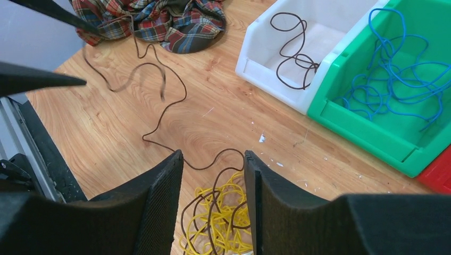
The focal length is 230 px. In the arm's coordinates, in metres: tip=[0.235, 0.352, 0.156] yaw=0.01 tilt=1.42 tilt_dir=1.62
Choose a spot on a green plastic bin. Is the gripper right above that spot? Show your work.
Green plastic bin: pixel (389, 136)
Spot straight below the gripper: (247, 204)
Error right in the image ~ 0.148 m
Error up in the image ~ 0.046 m
Image right, in the arm's axes = (cos(yaw), sin(yaw)) = (cos(0.01), sin(0.01)) = (1.000, 0.010)
Image up, in the arm's axes = (-sin(yaw), cos(yaw)) = (-0.010, 1.000)
Move = error right * image right + error up * image up = 0.148 * (1.000, 0.010) + 0.046 * (-0.010, 1.000) = (0.148, 0.047) m
Target = tip + move = (0.235, 0.352) + (0.148, 0.047) = (0.383, 0.399) m
Distance to move = sqrt(0.148**2 + 0.047**2) = 0.155 m
Lined up (within 0.02 m)? 0.155 >= 0.02, so no
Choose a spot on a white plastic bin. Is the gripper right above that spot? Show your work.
White plastic bin: pixel (335, 18)
Spot straight below the gripper: (247, 204)
Error right in the image ~ 0.154 m
Error up in the image ~ 0.259 m
Image right, in the arm's axes = (cos(yaw), sin(yaw)) = (cos(0.01), sin(0.01)) = (1.000, 0.010)
Image up, in the arm's axes = (-sin(yaw), cos(yaw)) = (-0.010, 1.000)
Move = error right * image right + error up * image up = 0.154 * (1.000, 0.010) + 0.259 * (-0.010, 1.000) = (0.151, 0.261) m
Target = tip + move = (0.235, 0.352) + (0.151, 0.261) = (0.386, 0.613) m
Distance to move = sqrt(0.151**2 + 0.261**2) = 0.302 m
Lined up (within 0.02 m)? 0.302 >= 0.02, so no
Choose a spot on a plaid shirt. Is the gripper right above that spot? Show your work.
Plaid shirt: pixel (179, 23)
Spot straight below the gripper: (247, 204)
Error right in the image ~ -0.109 m
Error up in the image ~ 0.330 m
Image right, in the arm's axes = (cos(yaw), sin(yaw)) = (cos(0.01), sin(0.01)) = (1.000, 0.010)
Image up, in the arm's axes = (-sin(yaw), cos(yaw)) = (-0.010, 1.000)
Move = error right * image right + error up * image up = -0.109 * (1.000, 0.010) + 0.330 * (-0.010, 1.000) = (-0.112, 0.329) m
Target = tip + move = (0.235, 0.352) + (-0.112, 0.329) = (0.123, 0.681) m
Distance to move = sqrt((-0.112)**2 + 0.329**2) = 0.348 m
Lined up (within 0.02 m)? 0.348 >= 0.02, so no
